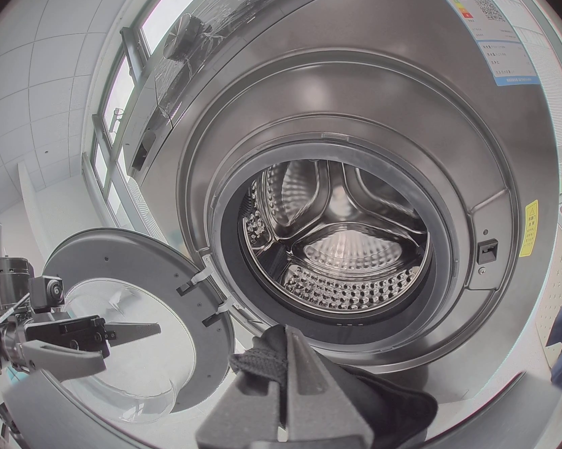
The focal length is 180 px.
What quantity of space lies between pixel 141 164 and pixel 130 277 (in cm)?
21.1

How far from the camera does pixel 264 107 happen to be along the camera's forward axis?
0.151m

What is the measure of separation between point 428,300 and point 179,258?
377 millimetres

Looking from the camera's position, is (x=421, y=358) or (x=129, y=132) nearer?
(x=421, y=358)

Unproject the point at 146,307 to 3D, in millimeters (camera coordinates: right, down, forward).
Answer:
(-235, 142, 237)

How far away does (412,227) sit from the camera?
1.290 ft

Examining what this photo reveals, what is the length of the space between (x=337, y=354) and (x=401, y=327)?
0.137 metres

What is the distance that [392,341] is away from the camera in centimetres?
19.1

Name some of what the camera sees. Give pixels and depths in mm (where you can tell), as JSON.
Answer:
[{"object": "drum", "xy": [339, 246], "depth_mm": 512}, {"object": "garment", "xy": [386, 401]}]

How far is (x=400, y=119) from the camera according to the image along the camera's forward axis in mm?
108

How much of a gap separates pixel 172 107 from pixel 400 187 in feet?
0.890

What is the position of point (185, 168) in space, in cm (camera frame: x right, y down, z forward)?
(-13.6, -8.1, 22.8)

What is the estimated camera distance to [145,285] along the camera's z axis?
0.246 meters

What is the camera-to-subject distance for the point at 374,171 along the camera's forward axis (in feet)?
0.428

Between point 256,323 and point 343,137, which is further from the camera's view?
point 256,323

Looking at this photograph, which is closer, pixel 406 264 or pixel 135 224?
pixel 406 264

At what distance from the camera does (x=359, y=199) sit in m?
0.424

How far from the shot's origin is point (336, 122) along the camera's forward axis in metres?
0.133
